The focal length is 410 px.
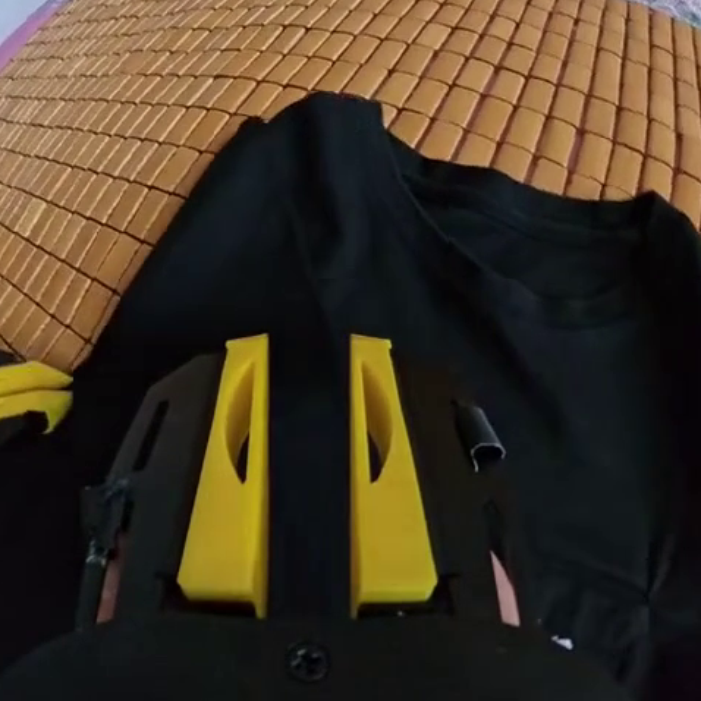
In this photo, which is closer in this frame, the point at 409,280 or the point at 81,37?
the point at 409,280

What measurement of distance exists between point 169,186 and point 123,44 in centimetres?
29.5

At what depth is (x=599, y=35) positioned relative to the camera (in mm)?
266

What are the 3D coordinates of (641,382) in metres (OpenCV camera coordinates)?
(0.152, 0.017, 0.186)

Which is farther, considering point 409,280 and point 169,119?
point 169,119

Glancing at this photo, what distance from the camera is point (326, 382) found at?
0.679 feet

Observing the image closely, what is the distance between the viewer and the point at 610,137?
23.5 cm

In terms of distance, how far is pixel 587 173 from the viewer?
9.06 inches

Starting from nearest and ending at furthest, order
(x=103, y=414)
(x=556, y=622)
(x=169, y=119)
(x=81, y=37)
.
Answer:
1. (x=556, y=622)
2. (x=103, y=414)
3. (x=169, y=119)
4. (x=81, y=37)

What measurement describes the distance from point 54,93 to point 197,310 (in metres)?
0.426

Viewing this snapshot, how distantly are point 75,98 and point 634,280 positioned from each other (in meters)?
0.544

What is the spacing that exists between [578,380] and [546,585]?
99mm

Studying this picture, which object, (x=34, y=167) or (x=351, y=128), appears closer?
(x=351, y=128)

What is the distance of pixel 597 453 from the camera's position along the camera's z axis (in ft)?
0.594

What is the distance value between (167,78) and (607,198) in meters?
0.384

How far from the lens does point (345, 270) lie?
0.714 ft

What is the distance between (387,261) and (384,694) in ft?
0.651

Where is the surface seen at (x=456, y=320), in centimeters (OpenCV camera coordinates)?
(5.4, -1.5, 20.7)

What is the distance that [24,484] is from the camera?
212 mm

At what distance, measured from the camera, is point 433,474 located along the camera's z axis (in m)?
0.078

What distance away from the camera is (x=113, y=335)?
224 mm

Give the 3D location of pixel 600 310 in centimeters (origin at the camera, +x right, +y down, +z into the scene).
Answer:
(13.4, -2.0, 19.8)

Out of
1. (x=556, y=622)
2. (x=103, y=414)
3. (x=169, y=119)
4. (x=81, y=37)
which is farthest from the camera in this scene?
(x=81, y=37)
